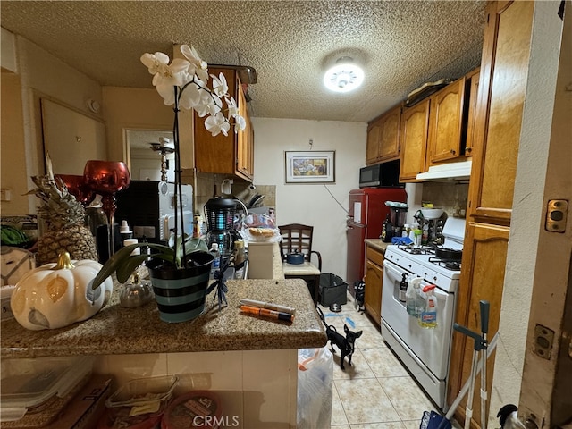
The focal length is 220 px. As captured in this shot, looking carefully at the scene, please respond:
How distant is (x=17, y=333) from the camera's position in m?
0.42

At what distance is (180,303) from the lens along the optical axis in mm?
456

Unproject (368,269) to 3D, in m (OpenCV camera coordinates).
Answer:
(0.87, 0.58, 2.35)

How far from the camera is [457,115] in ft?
5.44

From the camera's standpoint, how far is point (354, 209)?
9.41ft

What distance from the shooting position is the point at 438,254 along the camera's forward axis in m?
1.57

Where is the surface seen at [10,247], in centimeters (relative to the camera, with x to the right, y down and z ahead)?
(-81, 10, 66)

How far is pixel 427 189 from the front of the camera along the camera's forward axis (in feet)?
7.79

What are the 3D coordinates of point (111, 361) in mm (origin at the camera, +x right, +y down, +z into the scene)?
(-425, 358, 544)

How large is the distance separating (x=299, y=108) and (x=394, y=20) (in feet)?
4.74

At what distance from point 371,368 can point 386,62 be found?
233 centimetres

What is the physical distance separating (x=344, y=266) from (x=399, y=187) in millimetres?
1298

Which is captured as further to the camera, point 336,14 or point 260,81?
point 260,81

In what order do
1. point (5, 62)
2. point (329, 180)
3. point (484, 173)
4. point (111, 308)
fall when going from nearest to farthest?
point (111, 308), point (484, 173), point (5, 62), point (329, 180)

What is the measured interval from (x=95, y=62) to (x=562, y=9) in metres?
2.59

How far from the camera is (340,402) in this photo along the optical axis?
1438mm

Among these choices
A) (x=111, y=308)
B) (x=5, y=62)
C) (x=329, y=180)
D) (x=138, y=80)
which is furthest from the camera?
(x=329, y=180)

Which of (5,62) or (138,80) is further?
(138,80)

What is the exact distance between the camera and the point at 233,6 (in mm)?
1193

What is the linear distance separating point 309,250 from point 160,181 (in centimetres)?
207

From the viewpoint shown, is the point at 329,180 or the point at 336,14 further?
the point at 329,180

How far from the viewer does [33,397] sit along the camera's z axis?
17.7 inches

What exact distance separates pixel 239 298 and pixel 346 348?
59.0 inches
